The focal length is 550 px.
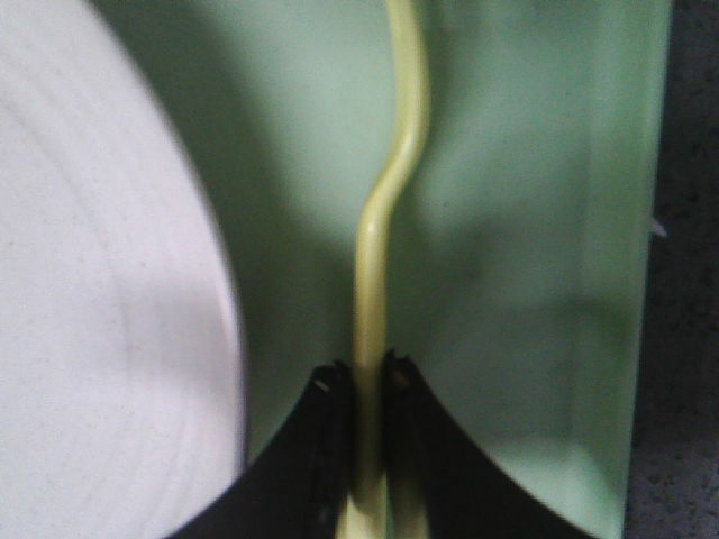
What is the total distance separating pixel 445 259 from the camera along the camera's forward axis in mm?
121

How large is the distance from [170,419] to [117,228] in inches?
1.76

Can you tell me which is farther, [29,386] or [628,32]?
[29,386]

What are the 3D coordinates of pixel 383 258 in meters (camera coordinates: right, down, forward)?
(0.006, 0.000, 0.112)

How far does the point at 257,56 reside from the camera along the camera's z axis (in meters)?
0.115

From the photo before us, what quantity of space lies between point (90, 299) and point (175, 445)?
0.127ft

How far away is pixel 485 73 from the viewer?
11.2 centimetres

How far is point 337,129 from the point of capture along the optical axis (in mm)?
117

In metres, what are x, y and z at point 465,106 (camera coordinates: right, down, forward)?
(0.022, -0.031, 0.113)

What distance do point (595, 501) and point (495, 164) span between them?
0.079 metres

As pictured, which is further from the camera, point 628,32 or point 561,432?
point 561,432

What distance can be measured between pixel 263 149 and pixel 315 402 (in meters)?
0.055

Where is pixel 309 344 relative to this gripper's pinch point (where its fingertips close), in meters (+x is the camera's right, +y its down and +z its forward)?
(-0.014, -0.012, 0.012)

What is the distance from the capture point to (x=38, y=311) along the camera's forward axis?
0.427ft

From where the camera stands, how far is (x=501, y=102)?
4.44 inches

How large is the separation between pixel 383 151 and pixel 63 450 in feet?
0.353

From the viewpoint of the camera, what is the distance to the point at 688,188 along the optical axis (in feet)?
0.377

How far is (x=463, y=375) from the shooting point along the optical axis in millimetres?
126

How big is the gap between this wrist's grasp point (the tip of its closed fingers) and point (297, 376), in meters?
0.022

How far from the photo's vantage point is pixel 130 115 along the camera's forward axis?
0.104m

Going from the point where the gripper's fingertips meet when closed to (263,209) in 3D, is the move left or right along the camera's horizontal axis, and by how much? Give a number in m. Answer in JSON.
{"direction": "left", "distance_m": 0.023}

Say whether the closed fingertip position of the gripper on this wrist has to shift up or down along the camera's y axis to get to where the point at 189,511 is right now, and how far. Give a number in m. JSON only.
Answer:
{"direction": "down", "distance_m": 0.028}

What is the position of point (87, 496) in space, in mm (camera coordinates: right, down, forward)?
(-67, 60, 140)

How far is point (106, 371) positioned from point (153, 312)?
0.022 metres

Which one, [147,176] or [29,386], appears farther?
[29,386]
